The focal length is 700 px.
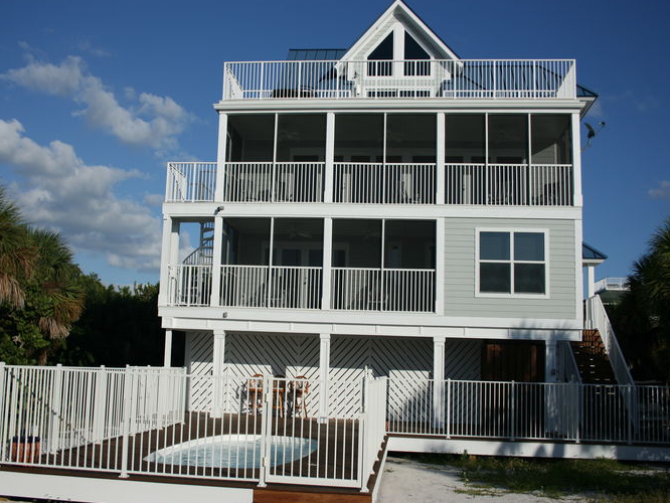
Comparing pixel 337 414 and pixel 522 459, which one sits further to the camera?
pixel 337 414

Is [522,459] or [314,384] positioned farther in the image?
[314,384]

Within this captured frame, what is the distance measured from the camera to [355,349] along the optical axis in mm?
19675

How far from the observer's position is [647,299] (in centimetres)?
1549

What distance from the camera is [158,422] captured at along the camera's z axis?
12381mm

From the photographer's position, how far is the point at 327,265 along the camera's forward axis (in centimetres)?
1850

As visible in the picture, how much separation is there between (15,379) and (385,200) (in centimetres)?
1108

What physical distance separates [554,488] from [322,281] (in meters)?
8.43

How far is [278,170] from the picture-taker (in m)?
20.9

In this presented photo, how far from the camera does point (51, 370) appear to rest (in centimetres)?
1127

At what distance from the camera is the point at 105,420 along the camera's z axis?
11708mm

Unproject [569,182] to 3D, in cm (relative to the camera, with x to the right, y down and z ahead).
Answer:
(616, -181, 1830)

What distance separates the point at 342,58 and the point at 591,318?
11.2 meters

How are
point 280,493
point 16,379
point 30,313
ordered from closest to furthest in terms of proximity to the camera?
point 280,493, point 16,379, point 30,313

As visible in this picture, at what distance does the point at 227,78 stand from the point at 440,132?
6149 mm

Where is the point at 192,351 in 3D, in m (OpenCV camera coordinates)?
(-4.10, 2.89, 20.11)

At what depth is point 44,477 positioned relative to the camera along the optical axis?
10504 millimetres

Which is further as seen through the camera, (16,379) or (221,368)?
(221,368)

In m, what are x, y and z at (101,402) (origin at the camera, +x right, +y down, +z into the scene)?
(-3.78, 2.44, 11.26)

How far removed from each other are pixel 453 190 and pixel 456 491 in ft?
32.5

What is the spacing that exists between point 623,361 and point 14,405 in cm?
1384

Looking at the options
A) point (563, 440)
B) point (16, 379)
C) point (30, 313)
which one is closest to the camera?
point (16, 379)

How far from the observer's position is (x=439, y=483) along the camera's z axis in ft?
41.6
